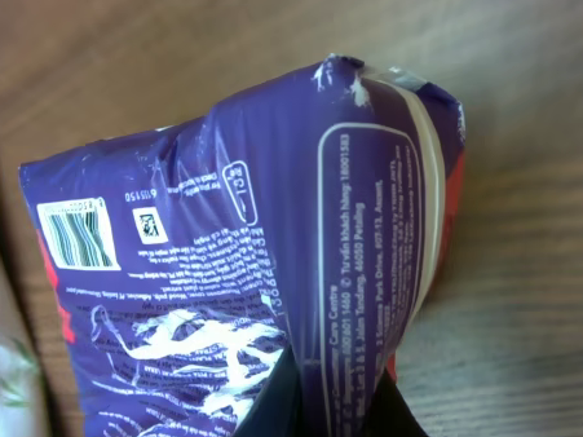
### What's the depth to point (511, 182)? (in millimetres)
That's 141 millimetres.

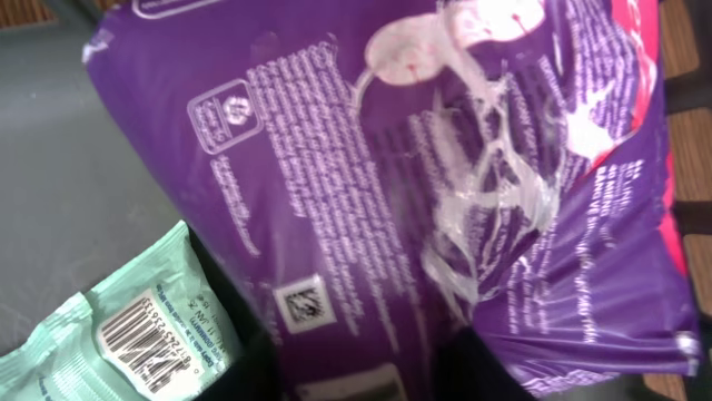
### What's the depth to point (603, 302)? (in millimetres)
That's 99 millimetres.

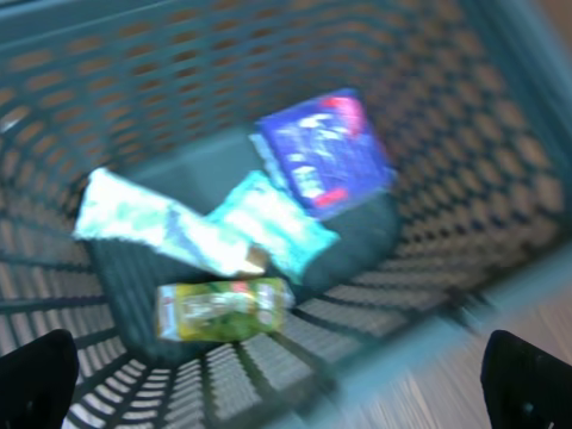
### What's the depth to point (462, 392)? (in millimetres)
That's 500 millimetres.

